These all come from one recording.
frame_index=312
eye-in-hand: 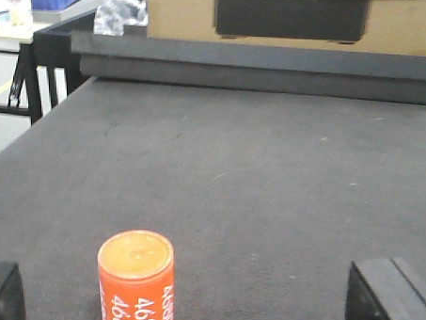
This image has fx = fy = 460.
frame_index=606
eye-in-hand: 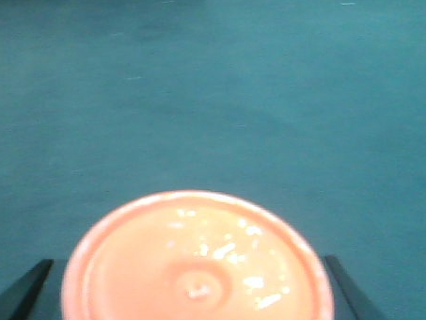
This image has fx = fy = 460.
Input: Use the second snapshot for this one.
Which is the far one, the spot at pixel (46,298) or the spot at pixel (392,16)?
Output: the spot at pixel (392,16)
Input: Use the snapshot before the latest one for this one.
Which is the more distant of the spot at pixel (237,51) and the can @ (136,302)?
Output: the spot at pixel (237,51)
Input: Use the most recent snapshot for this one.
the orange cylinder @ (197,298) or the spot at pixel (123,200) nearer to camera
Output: the orange cylinder @ (197,298)
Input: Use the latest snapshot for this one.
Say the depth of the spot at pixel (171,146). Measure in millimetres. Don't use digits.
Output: five hundred fifty-three millimetres
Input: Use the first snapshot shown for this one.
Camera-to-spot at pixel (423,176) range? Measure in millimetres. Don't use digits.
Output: five hundred sixty-three millimetres
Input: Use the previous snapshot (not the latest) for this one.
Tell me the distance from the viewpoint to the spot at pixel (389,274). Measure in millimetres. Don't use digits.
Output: one hundred six millimetres
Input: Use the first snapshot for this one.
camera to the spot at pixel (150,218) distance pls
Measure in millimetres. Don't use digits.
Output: four hundred fifty-eight millimetres
